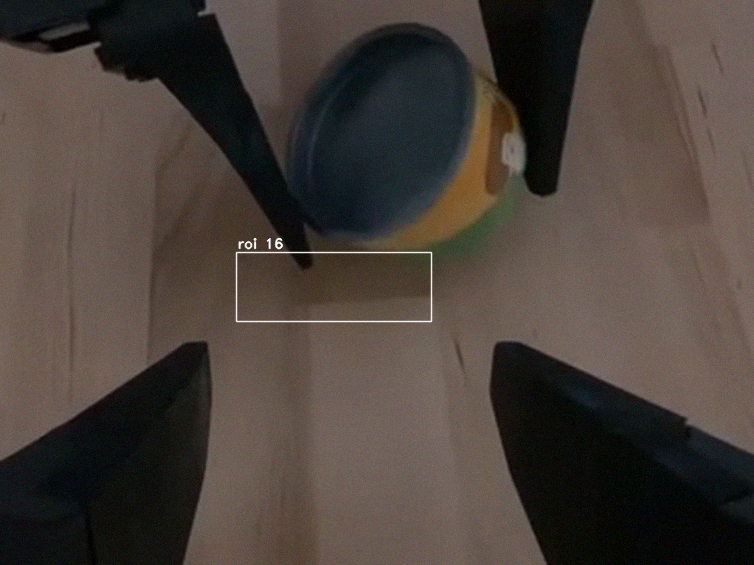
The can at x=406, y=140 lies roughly 3.4 inches from the fingertips.
